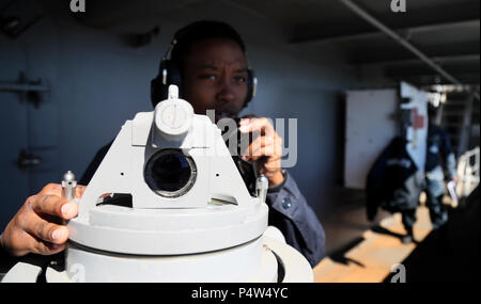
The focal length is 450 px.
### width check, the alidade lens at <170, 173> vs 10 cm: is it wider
no

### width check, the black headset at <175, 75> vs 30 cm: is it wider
no

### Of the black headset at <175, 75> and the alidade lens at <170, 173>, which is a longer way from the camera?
The black headset.

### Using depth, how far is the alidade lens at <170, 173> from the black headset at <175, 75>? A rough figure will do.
Around 0.39 m, point to point.

